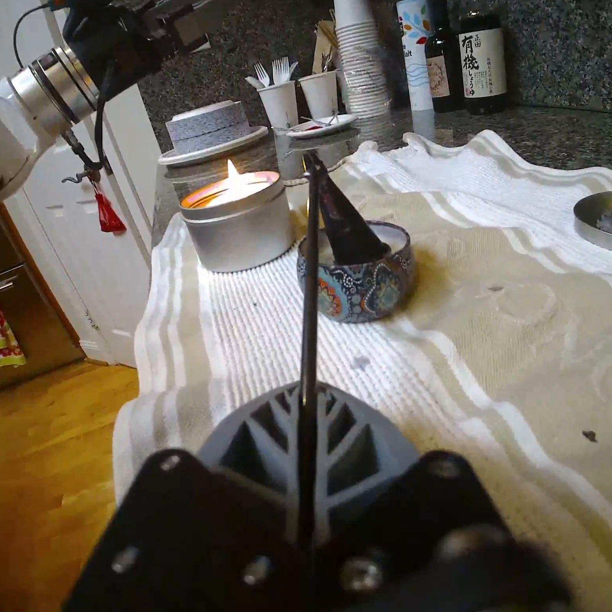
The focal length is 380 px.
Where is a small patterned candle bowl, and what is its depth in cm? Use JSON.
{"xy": [356, 292], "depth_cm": 17.8}
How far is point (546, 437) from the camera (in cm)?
11.8
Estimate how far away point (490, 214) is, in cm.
26.3
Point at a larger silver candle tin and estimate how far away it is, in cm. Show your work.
Position in the image: (236, 235)
Endpoints: (191, 236), (288, 210)
Size in pixels = sqrt((288 - 191)**2 + (236 - 210)**2) = 100 px
Physical size ~ 7.3 cm
Distance = focal length * physical size / size in pixels = 380 * 7.3 / 100 = 27.7 cm
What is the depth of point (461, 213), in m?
0.277
